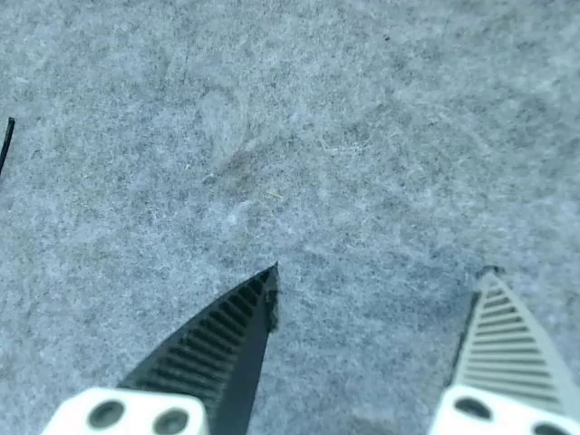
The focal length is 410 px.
What depth would a depth sensor at the camera report for the spot at (513,285)? (Unit: inches) Just the number.
4.6
Compute the depth of the spot at (334,395) in camera coordinates. (Unit: inches) Just the number.
5.2
What's the camera's distance to the spot at (481,149)? (Unit: inches) Just the number.
4.8
